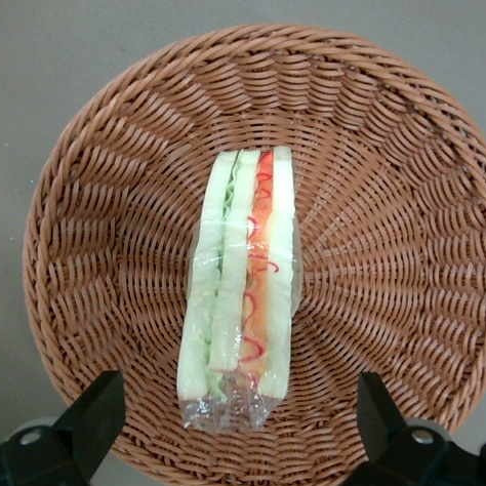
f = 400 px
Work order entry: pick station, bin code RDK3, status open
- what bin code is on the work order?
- RDK3
- Lateral shift needed to align the end effector with the sandwich seen at column 240, row 278? Answer in millimetres.
- Left by 3 mm.
- would 50 mm of forward travel leave the gripper short of the round reddish-brown basket seen at column 404, row 205
- Yes.
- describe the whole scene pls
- A round, brown woven basket sits on a plain grey surface and fills most of the view. Inside it is a plastic-wrapped sandwich with white bread, a green leafy layer and an orange-red layer. Two black gripper fingers reach in from the bottom corners.
- Estimate the left/right move needed to align the gripper with the round reddish-brown basket seen at column 404, row 205. Answer in millimetres.
- Right by 102 mm.
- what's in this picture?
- A sandwich in clear plastic wrap lies in a round brown woven basket, with two black gripper fingers at the bottom of the view.
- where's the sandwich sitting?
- It's in the round woven basket.
